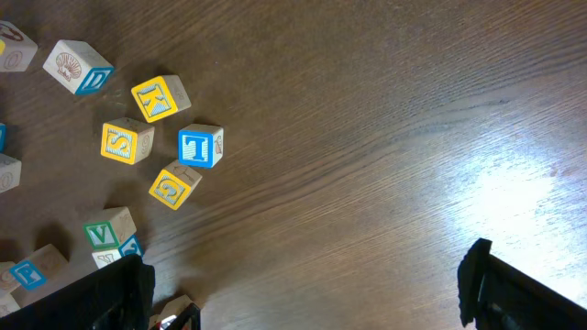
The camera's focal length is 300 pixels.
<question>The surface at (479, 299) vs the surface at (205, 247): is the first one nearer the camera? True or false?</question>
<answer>true</answer>
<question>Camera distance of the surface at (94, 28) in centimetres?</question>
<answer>roughly 25.7 cm</answer>
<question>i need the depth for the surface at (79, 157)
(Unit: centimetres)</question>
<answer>roughly 29.7 cm</answer>
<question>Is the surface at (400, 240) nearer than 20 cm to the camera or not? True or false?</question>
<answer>false</answer>
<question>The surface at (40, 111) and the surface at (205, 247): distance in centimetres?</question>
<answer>roughly 20.9 cm</answer>
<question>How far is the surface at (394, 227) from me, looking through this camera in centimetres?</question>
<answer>roughly 30.1 cm</answer>
